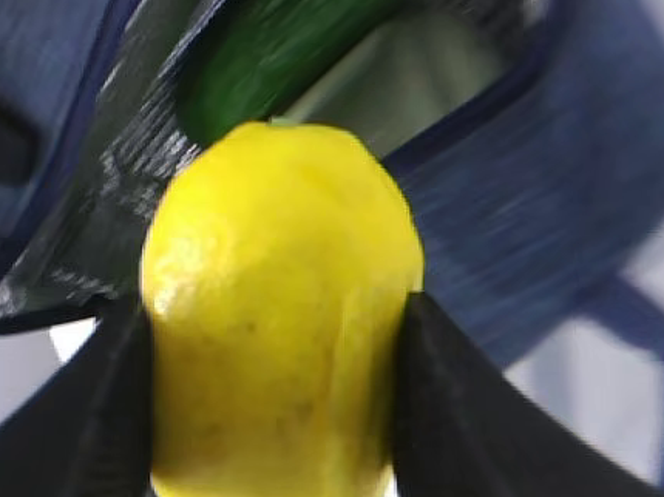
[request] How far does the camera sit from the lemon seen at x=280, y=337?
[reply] About 10.7 centimeters.
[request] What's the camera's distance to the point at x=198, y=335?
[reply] About 10.8 centimeters.
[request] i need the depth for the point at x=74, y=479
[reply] About 7.1 centimeters.
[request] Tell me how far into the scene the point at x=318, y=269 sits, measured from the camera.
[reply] About 10.9 centimeters.
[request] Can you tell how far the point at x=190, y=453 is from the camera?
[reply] About 11.0 centimeters.
